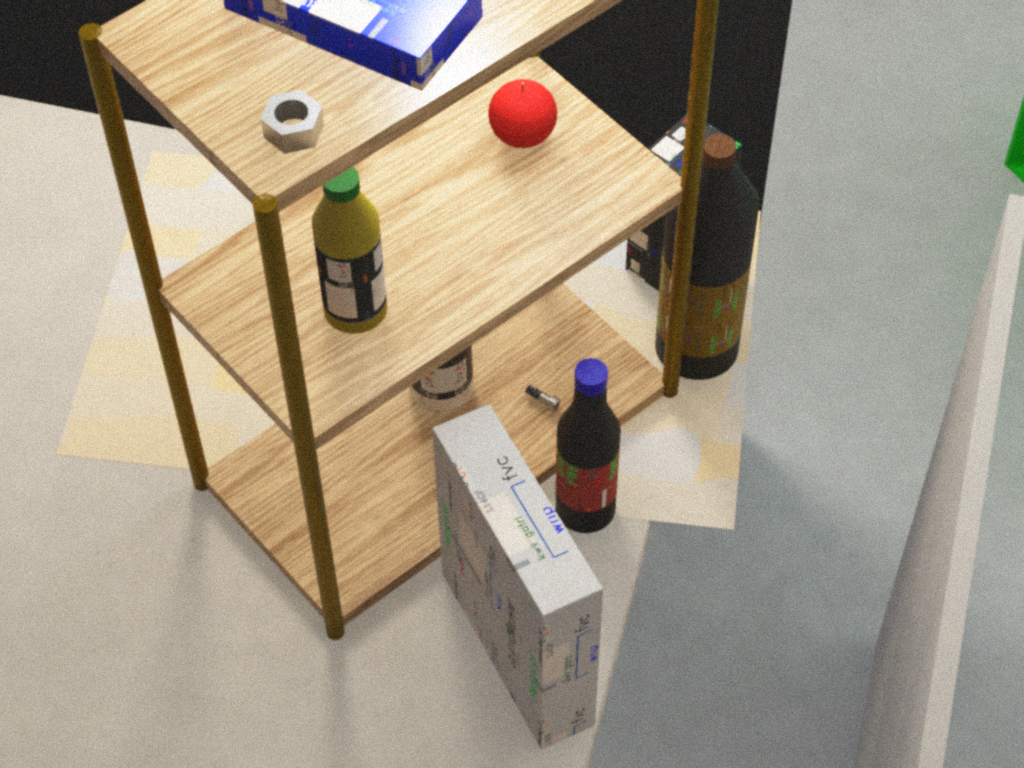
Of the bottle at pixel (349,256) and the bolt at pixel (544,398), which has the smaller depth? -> The bottle.
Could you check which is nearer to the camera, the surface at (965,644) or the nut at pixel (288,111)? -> The nut at pixel (288,111).
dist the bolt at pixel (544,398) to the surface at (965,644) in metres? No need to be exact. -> About 1.1 metres.
